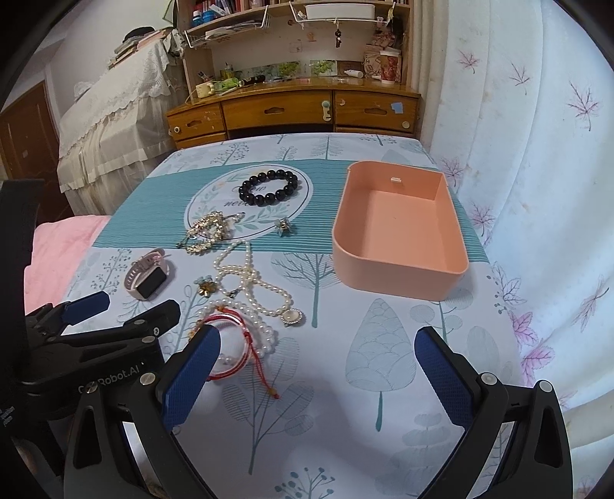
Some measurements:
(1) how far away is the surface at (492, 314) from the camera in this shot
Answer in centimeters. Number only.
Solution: 18.2
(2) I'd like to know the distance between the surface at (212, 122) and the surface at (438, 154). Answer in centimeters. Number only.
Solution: 95.0
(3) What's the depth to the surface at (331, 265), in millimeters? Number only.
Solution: 237
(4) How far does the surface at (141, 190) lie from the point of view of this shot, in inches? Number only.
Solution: 16.1
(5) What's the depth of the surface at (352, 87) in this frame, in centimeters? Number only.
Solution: 72.0
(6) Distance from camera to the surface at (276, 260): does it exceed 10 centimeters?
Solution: Yes
